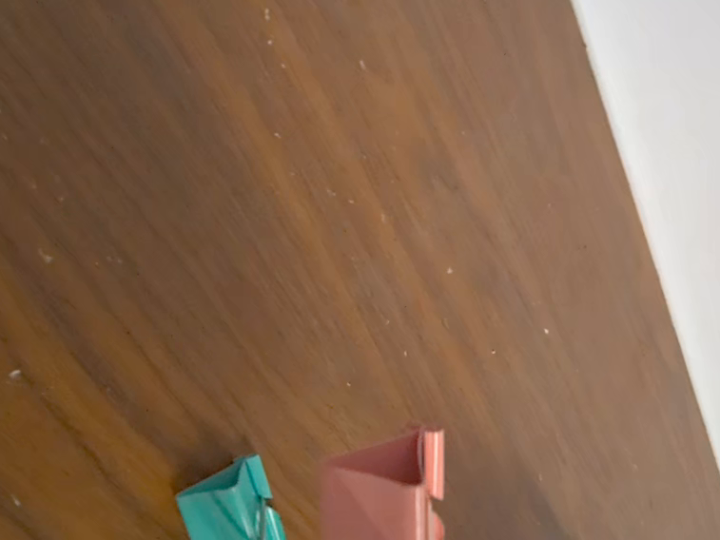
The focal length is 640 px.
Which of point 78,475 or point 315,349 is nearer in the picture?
point 78,475

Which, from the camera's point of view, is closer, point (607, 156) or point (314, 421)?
point (314, 421)

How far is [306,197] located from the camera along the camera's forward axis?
23.9 centimetres

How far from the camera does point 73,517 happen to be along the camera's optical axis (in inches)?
6.61

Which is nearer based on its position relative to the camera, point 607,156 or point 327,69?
point 327,69

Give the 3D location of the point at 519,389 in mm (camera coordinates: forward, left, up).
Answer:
(333, -87, -61)

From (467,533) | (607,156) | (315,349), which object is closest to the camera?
(315,349)

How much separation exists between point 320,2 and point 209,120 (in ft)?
0.242

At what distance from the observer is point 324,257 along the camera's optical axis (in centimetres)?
24.2

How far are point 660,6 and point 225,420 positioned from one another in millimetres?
367

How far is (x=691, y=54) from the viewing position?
0.410 m

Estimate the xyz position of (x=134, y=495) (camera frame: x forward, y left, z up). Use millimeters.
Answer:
(179, 62, -59)

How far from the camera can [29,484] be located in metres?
0.162

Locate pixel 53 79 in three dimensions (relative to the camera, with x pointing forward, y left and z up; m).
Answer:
(0.182, 0.078, 0.045)

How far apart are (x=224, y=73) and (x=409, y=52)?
103mm

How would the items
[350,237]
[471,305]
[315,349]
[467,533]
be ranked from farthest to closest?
[471,305] > [467,533] > [350,237] > [315,349]

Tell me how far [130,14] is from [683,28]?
0.347m

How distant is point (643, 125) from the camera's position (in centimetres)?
45.0

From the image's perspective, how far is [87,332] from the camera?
0.583 ft

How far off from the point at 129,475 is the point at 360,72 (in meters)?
0.168

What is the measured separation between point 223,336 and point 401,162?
0.378 feet

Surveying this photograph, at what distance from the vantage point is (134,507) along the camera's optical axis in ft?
0.586

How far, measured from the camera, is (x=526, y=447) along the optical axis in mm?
330
